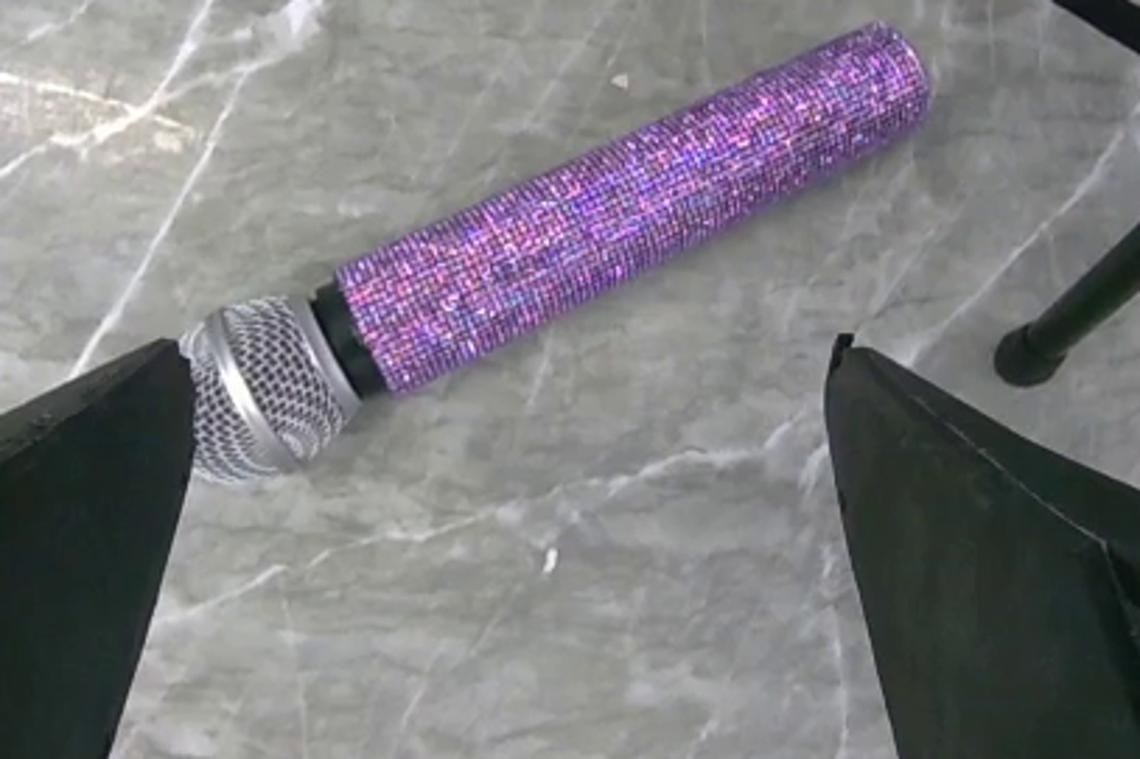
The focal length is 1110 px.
required jaw opening for the purple glitter handle	0.036 m
the purple glitter handle long side	0.181 m
the purple glitter handle camera range	0.305 m
